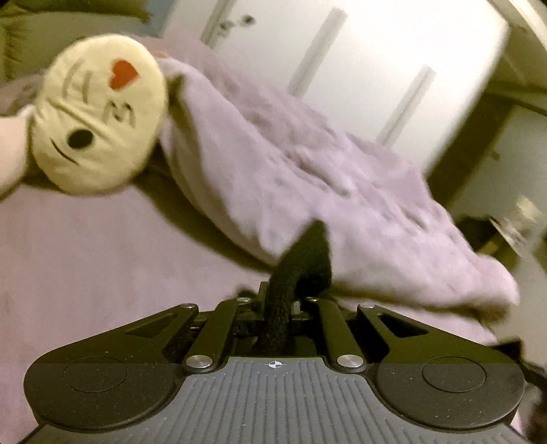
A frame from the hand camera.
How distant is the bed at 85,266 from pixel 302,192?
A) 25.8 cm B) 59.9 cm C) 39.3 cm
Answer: C
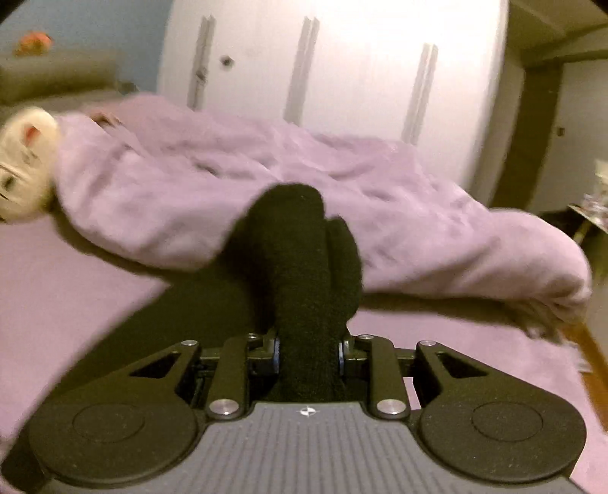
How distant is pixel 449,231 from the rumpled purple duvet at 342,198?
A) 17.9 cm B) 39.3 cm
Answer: A
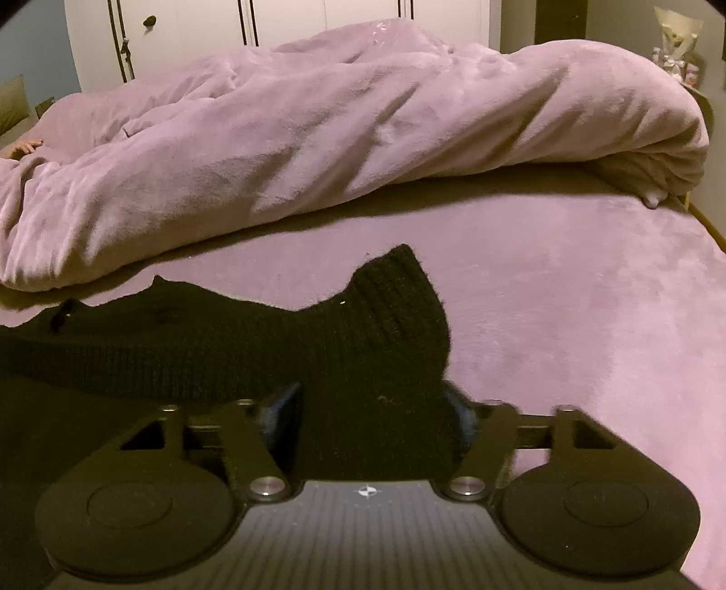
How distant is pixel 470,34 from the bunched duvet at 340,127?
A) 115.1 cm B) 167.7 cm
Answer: B
